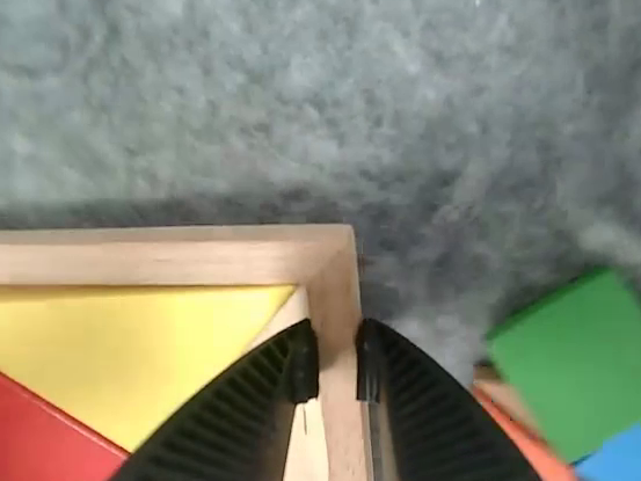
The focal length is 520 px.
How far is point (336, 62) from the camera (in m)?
0.112
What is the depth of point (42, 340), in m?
0.137
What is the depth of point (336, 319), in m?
0.126
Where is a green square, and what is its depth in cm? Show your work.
Position in the image: (587, 358)
Endpoints: (547, 298), (627, 429)
Span in pixels = sqrt((627 - 547)**2 + (429 - 298)**2) = 153 px
Physical span ~ 3.8 cm
Distance from the camera = focal length * physical span / span in pixels = 520 * 3.8 / 153 = 12.9 cm
